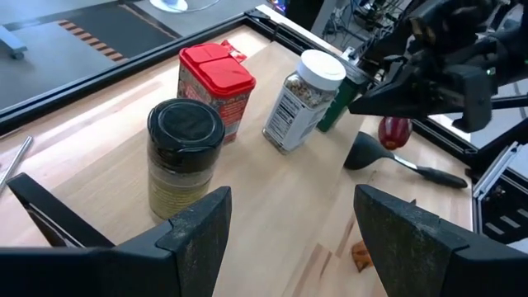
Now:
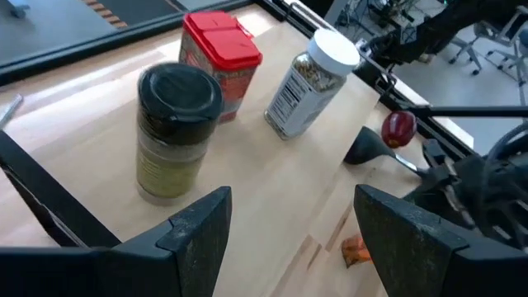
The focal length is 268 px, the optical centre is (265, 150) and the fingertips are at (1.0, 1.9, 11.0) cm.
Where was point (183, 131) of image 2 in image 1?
[190, 159]
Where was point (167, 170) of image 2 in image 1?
[178, 196]
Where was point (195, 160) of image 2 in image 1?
[203, 184]
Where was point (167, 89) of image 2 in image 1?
[173, 124]
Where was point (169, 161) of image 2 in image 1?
[179, 187]
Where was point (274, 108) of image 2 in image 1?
[271, 126]
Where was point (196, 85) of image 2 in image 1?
[198, 117]
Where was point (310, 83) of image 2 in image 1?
[303, 100]
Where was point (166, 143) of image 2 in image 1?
[176, 172]
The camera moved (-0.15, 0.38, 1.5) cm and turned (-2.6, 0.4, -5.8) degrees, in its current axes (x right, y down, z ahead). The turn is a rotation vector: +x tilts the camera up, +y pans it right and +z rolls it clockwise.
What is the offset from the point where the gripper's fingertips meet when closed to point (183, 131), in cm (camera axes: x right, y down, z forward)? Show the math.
In image 1: (190, 159)
Lens distortion: small
Without the rotation = (190, 159) rotated by (2.6, -0.4, 5.8) degrees = (188, 139)
Parallax in y = 139 − 131 = 8 px, too small to triangulate
Estimated depth ≈ 13.4 cm
Right of the camera = (x − centre x) × depth / focal length = (183 − 265) × 13.4 / 268 = -4.1 cm
Down from the camera = (y − centre y) × depth / focal length = (131 − 150) × 13.4 / 268 = -0.9 cm
From the fingertips = (right, down, depth) − fingertips = (-4.1, -0.9, 13.4) − (1.0, 1.9, 11.0) = (-5.1, -2.8, 2.4) cm
Is that point where the fingertips would close? no
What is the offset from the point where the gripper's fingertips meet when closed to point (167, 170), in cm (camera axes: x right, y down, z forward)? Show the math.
In image 1: (178, 196)
Lens distortion: small
Without the rotation = (178, 196) rotated by (2.6, -0.4, 5.8) degrees = (173, 175)
Parallax in x = 173 − 167 = 6 px, too small to triangulate
Estimated depth ≈ 16.0 cm
Right of the camera = (x − centre x) × depth / focal length = (167 − 265) × 16.0 / 268 = -5.9 cm
Down from the camera = (y − centre y) × depth / focal length = (170 − 150) × 16.0 / 268 = 1.2 cm
From the fingertips = (right, down, depth) − fingertips = (-5.9, 1.2, 16.0) − (1.0, 1.9, 11.0) = (-6.9, -0.7, 5.0) cm
Is that point where the fingertips would close? no
